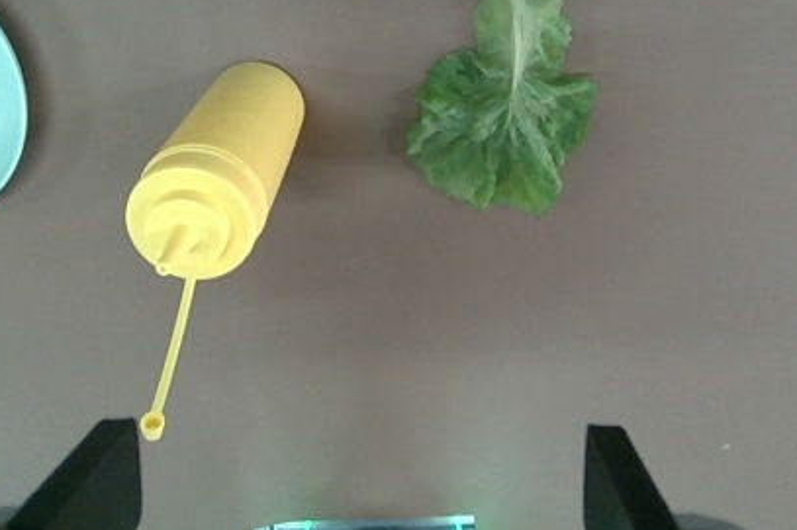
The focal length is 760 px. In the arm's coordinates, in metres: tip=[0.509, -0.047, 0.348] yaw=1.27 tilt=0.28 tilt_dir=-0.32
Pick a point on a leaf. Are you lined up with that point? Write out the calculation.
Leaf: at (500, 124)
Where the gripper would land: (399, 49)
Gap right in the picture ≈ 0.065 m
Gap up in the picture ≈ -0.046 m
Picture right, in the arm's axes = (cos(yaw), sin(yaw)) = (cos(1.27), sin(1.27)) = (0.296, 0.955)
Picture up, in the arm's axes = (-sin(yaw), cos(yaw)) = (-0.955, 0.296)
Move = gap right × picture right + gap up × picture up = 0.065 × (0.296, 0.955) + (-0.046) × (-0.955, 0.296) = (0.063, 0.048) m
Target = tip + move = (0.509, -0.047) + (0.063, 0.048) = (0.572, 0.001) m
Distance to move = √(0.063² + 0.048²) = 0.079 m
Lined up (within 0.02 m)? 0.079 ≥ 0.02, so no
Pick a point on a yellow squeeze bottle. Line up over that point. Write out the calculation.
Yellow squeeze bottle: at (200, 202)
Where the gripper would land: (399, 49)
Gap right in the picture ≈ -0.087 m
Gap up in the picture ≈ -0.028 m
Picture right, in the arm's axes = (cos(yaw), sin(yaw)) = (cos(1.27), sin(1.27)) = (0.296, 0.955)
Picture up, in the arm's axes = (-sin(yaw), cos(yaw)) = (-0.955, 0.296)
Move = gap right × picture right + gap up × picture up = -0.087 × (0.296, 0.955) + (-0.028) × (-0.955, 0.296) = (0.001, -0.091) m
Target = tip + move = (0.509, -0.047) + (0.001, -0.091) = (0.510, -0.138) m
Distance to move = √(0.001² + (-0.091)²) = 0.091 m
Lined up already (within 0.02 m)? 0.091 ≥ 0.02, so no
